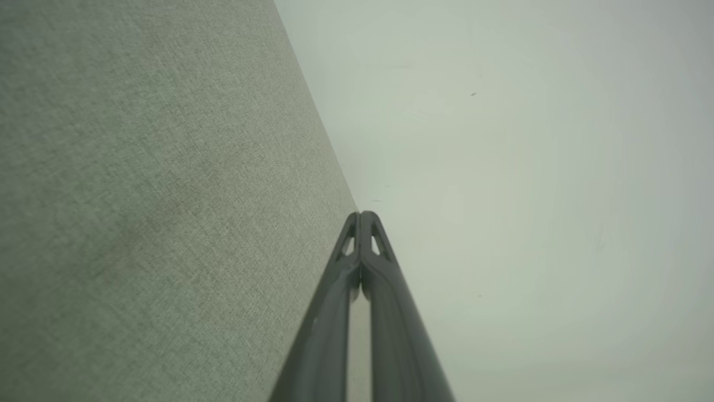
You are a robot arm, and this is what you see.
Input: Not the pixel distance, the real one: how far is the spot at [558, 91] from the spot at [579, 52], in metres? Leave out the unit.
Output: 0.063
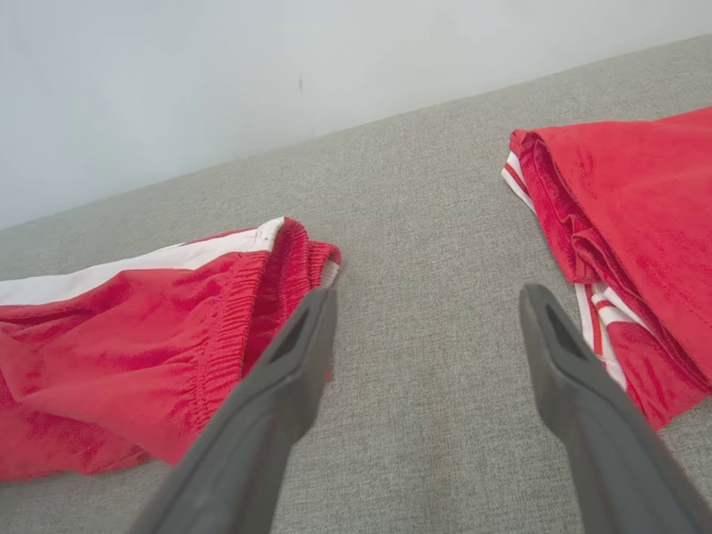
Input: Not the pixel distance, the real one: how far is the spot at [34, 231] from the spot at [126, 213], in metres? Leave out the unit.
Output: 0.102
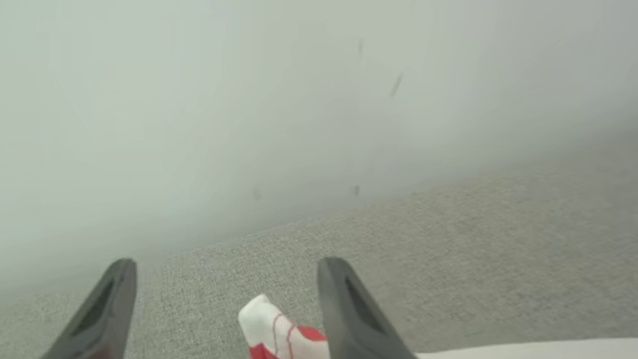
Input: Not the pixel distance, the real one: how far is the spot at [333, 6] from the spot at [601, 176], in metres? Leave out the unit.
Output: 0.189
